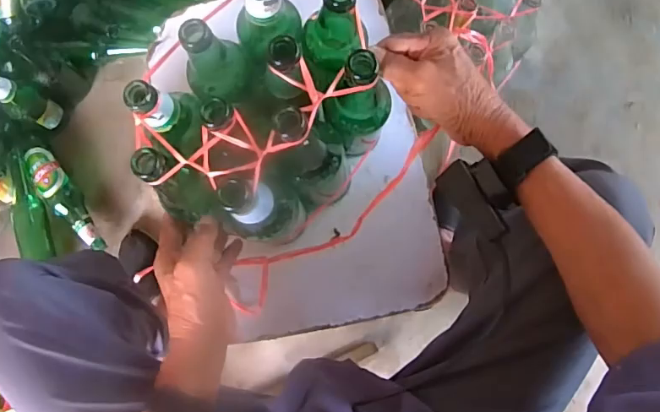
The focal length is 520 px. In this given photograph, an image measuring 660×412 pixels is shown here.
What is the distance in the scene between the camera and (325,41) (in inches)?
18.65

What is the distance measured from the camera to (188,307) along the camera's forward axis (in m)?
0.435

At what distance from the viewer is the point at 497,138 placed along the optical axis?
1.277 ft

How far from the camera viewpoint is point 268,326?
0.634 metres

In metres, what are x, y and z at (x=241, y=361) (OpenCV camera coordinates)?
(-0.147, 0.271, 0.867)

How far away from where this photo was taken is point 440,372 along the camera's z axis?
46.0cm

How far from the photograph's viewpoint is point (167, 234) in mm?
501

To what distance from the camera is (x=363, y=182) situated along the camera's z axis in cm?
65.7

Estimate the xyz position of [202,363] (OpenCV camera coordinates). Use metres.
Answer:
(-0.106, 0.138, 0.428)

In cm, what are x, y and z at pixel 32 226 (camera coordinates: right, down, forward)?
(-51.5, 4.4, 80.5)

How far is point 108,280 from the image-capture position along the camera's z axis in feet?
2.049

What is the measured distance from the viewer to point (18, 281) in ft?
1.359
